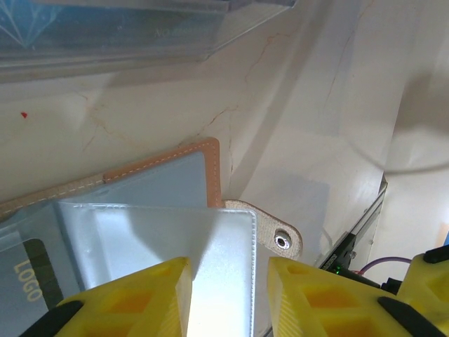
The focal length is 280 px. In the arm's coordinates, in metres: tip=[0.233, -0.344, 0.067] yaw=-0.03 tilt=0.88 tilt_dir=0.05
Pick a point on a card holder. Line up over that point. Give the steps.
Card holder: at (165, 184)
Going straight down, the gripper lands at: (229, 270)
Offset right in the picture ~ 0.010 m, after correcting for the viewing angle (in raw pixels, the point is left of the landing spot)
Offset up in the picture ~ 0.016 m
Picture right, in the arm's axes = (cos(yaw), sin(yaw)) = (cos(-0.03), sin(-0.03)) = (1.000, -0.030)
Picture up, in the arm's axes = (-sin(yaw), cos(yaw)) = (0.030, 1.000)
Move = offset right * picture right + offset up * picture up = 0.010 * (1.000, -0.030) + 0.016 * (0.030, 1.000) = (0.010, 0.016) m
Target = tip + move = (0.233, -0.344) + (0.010, 0.016) = (0.243, -0.328) m
Length of the move = sqrt(0.010**2 + 0.016**2) = 0.019 m
Lined up already (within 0.02 m)? 0.019 < 0.02, so yes
